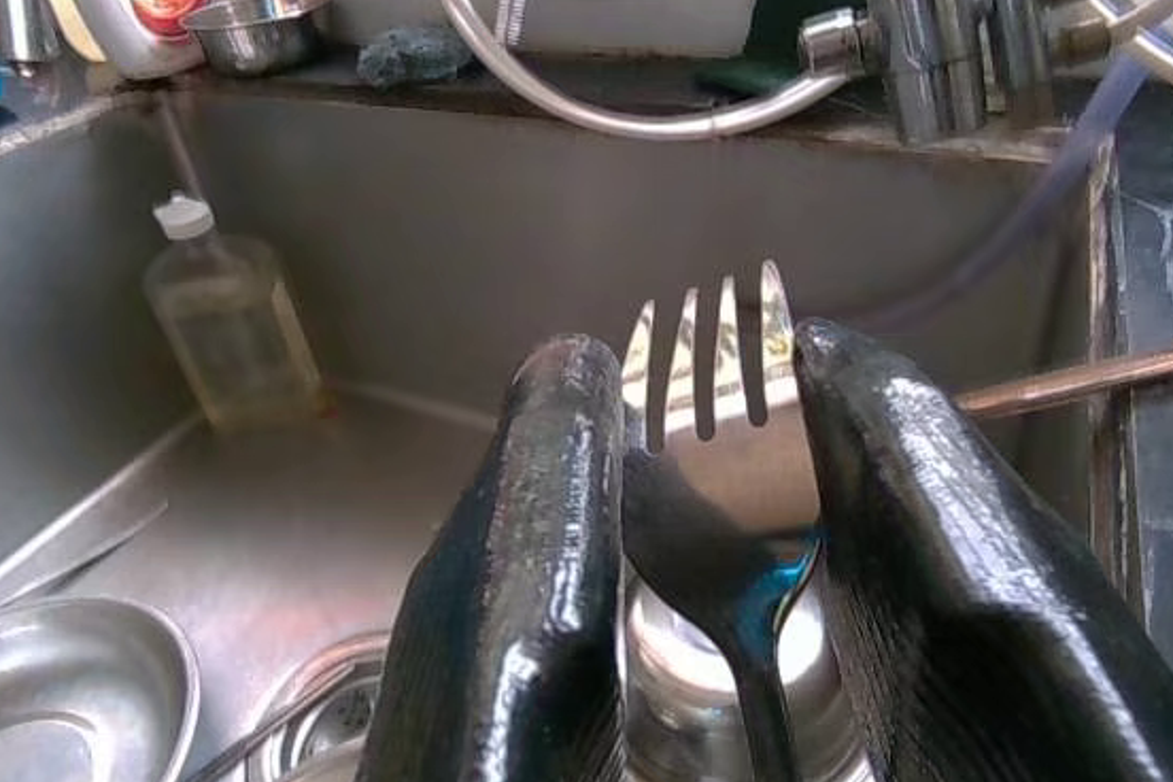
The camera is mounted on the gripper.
**The bottle @ (215, 285) less wide than 13 cm?**
yes

**Which sits in front relative to the camera, the faucet @ (7, 20) or the bottle @ (215, 285)?**
the faucet

